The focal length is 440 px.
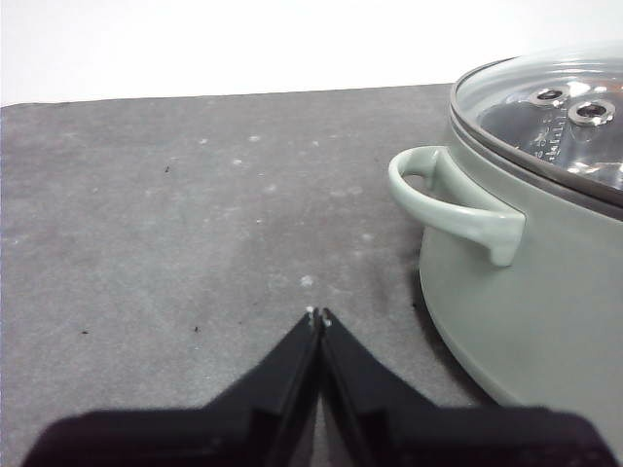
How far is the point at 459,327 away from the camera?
0.775 ft

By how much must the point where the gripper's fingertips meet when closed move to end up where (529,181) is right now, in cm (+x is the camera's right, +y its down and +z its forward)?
(8.1, -4.7, 3.7)

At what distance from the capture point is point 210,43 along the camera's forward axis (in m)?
0.698

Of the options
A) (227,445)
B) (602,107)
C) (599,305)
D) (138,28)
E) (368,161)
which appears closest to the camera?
(227,445)

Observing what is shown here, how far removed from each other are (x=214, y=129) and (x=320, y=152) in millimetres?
169

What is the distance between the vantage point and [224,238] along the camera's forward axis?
1.267 ft

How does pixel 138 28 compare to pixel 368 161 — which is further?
pixel 138 28

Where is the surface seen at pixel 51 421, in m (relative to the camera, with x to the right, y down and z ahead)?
(-0.148, 0.104, 0.245)

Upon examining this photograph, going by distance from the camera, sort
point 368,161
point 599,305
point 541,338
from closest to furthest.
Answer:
point 599,305
point 541,338
point 368,161

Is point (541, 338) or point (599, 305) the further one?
point (541, 338)

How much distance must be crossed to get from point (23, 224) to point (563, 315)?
44.6 centimetres

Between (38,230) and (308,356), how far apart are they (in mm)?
400

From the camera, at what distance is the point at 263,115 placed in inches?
25.53

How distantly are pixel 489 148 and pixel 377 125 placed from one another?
42.8 cm

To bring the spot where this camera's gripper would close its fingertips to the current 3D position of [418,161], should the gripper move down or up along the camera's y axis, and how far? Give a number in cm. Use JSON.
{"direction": "up", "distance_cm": 6.4}

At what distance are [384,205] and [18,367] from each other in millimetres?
312

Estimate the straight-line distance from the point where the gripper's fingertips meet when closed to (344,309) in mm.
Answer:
179

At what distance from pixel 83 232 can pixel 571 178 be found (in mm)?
389

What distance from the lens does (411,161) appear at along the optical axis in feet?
0.732

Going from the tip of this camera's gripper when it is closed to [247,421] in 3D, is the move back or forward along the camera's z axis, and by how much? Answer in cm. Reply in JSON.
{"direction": "back", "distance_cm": 7.8}

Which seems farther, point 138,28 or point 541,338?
point 138,28

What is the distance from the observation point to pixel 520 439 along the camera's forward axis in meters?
0.052

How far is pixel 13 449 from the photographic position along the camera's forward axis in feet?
0.762

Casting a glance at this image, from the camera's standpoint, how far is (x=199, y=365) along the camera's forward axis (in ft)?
0.899

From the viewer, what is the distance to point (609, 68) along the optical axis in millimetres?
301

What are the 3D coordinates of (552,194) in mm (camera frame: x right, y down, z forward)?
(85, -15, 162)

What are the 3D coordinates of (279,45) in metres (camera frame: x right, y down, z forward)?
(-0.062, -0.302, 0.708)
